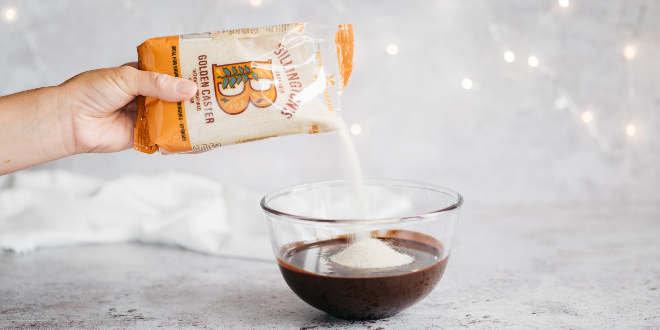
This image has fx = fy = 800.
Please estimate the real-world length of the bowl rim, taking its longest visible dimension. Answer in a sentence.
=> I'd put the bowl rim at 0.189m.
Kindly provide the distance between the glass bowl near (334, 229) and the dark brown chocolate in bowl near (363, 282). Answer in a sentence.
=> My estimate is 0.056m.
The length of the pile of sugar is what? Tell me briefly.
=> About 0.073m, I think.
